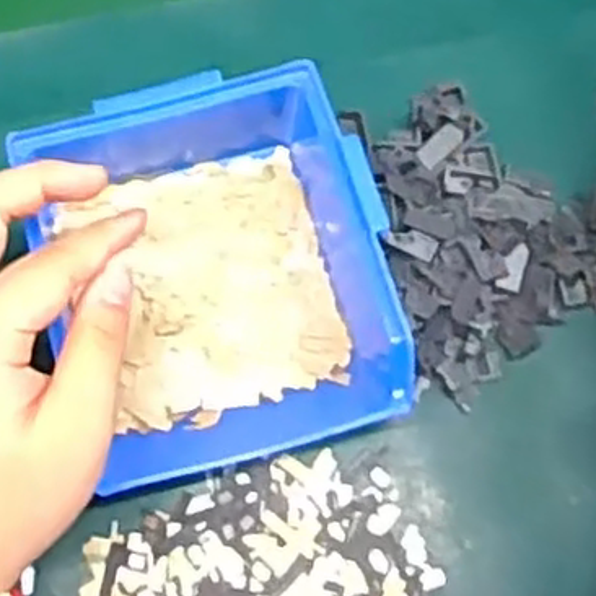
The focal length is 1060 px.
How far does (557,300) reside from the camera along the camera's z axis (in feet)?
1.437

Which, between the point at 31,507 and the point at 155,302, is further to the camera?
the point at 155,302

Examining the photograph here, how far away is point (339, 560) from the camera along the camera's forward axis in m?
0.408

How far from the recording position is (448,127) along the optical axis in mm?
454

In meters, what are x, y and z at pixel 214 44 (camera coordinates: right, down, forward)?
(-0.037, -0.112, 0.466)

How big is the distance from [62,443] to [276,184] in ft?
0.565

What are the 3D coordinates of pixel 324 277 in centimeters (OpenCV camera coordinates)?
(1.1, -0.8, 43.6)

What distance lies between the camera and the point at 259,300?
425mm

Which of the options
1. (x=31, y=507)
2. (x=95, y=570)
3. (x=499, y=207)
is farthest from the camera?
(x=499, y=207)

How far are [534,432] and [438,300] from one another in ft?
0.216

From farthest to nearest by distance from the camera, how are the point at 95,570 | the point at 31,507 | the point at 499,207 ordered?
the point at 499,207, the point at 95,570, the point at 31,507

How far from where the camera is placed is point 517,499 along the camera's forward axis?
43.3cm

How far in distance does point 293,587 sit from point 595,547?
120 mm

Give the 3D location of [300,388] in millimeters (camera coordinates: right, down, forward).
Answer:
(1, 35, 418)

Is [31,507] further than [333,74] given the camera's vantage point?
No

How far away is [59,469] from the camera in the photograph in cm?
31.5

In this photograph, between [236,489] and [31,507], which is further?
[236,489]

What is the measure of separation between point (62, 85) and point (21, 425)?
0.208m

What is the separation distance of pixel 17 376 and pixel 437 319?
185 mm

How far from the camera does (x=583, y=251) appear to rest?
44.8 centimetres

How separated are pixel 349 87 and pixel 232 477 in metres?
0.176

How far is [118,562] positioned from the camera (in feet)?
1.328

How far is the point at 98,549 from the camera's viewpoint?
1.329ft
